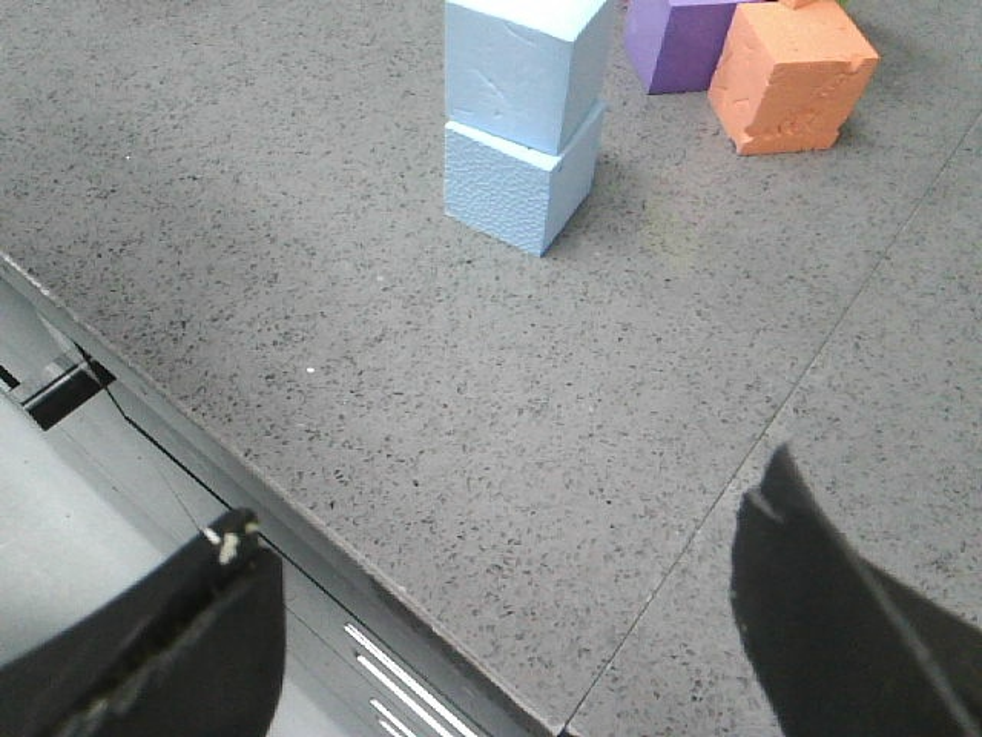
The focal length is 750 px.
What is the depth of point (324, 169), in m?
0.429
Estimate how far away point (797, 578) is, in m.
0.093
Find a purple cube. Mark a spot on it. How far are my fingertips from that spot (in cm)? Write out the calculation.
Where the fingertips would meet: at (505, 558), depth ≈ 11.7 cm
Purple cube: at (672, 37), depth ≈ 45.3 cm
Forward = object depth − fingertip depth = 45.3 − 11.7 = 33.6 cm
Right of the fingertips ≈ 10.8 cm
Down from the fingertips ≈ -21.8 cm
Distance = √(forward² + right² + down²) = √(33.6² + 10.8² + (-21.8)²) = 41.5 cm
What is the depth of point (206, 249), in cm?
38.9
